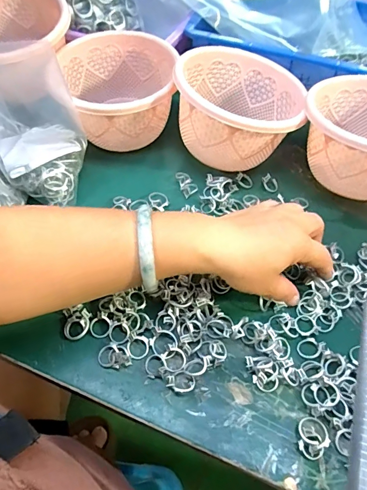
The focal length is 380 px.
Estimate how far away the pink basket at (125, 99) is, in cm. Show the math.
Endpoints: (57, 55), (179, 55)
Physical size ~ 14.7 cm
Apparent size = 179 - 57 = 122 px
Distance from the camera = focal length * physical size / apparent size = 380 * 14.7 / 122 = 45.8 cm
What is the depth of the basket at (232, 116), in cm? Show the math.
Endpoints: (178, 111), (305, 110)
Physical size ~ 14.5 cm
Apparent size = sqrt((305 - 178)**2 + (111 - 110)**2) = 127 px
Distance from the camera = focal length * physical size / apparent size = 380 * 14.5 / 127 = 43.4 cm
